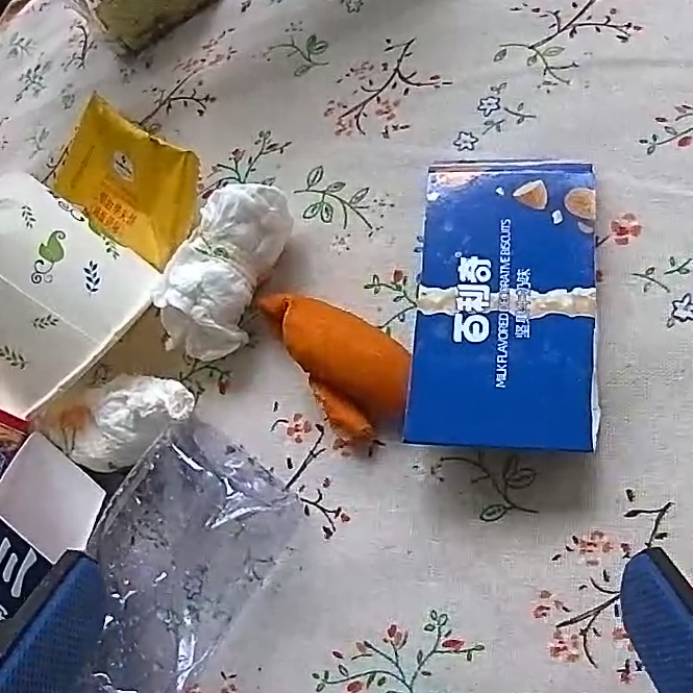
(1) Let me know whether the blue carton at <509, 276> exceeds 2 cm in width.
a. Yes
b. No
Solution: a
